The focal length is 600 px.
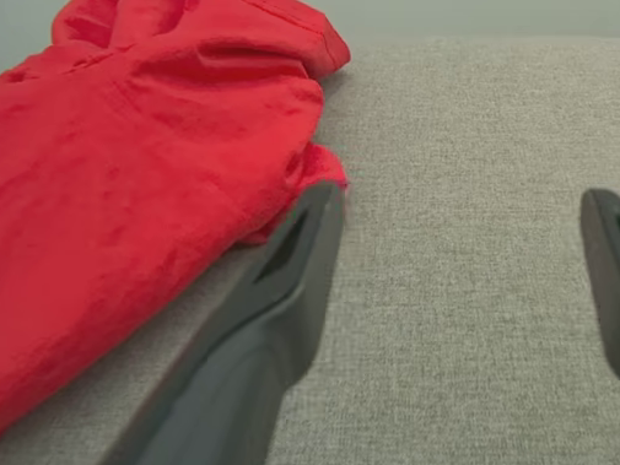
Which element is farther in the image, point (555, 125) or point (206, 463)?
point (555, 125)

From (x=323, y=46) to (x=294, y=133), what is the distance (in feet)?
0.289

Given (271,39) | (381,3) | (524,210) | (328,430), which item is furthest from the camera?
(381,3)

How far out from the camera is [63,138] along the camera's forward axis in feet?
0.749

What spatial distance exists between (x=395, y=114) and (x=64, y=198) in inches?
7.02

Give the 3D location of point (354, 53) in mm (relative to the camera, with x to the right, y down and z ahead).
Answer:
(30, -124, 408)

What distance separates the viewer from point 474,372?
0.676ft

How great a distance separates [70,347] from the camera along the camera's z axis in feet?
0.666

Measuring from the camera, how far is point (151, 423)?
2.80 inches

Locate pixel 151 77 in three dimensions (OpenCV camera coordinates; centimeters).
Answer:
(-6.0, -6.1, 24.6)

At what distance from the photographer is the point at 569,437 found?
18.5cm

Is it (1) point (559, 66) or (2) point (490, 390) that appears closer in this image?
(2) point (490, 390)

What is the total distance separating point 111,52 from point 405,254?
0.140 metres

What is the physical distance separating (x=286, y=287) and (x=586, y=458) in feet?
0.474

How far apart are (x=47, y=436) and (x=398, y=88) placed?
0.246m

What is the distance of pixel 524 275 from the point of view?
0.230m

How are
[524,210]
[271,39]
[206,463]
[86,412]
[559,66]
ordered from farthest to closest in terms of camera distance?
[559,66], [271,39], [524,210], [86,412], [206,463]

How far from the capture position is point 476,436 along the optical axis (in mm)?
191

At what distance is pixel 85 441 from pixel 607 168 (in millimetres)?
241

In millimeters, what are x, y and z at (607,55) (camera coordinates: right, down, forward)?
(204, -122, 374)

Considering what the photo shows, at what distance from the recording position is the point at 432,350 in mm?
215

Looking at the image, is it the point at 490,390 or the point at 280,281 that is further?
the point at 490,390

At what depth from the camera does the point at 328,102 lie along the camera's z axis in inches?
13.80
